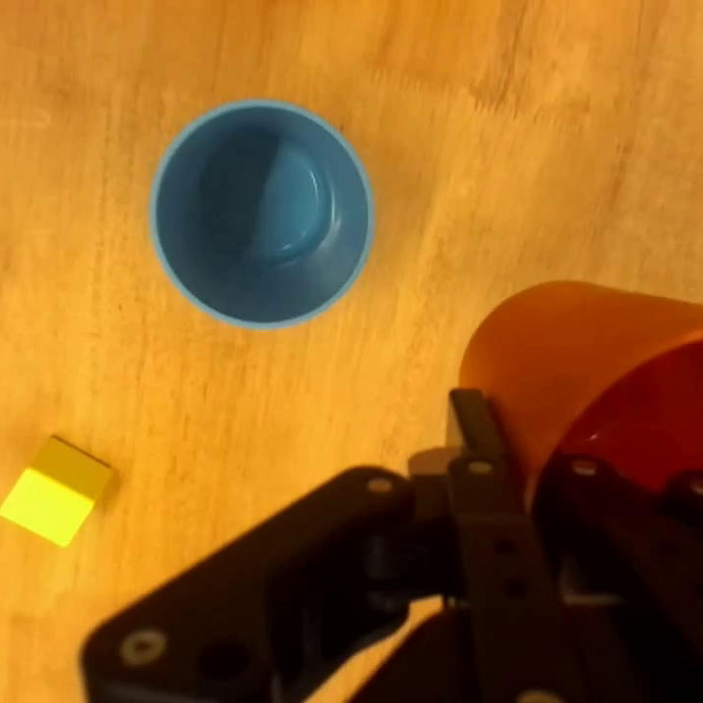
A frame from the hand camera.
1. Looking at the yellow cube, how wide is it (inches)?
1.3
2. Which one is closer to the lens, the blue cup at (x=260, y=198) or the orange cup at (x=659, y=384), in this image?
orange cup
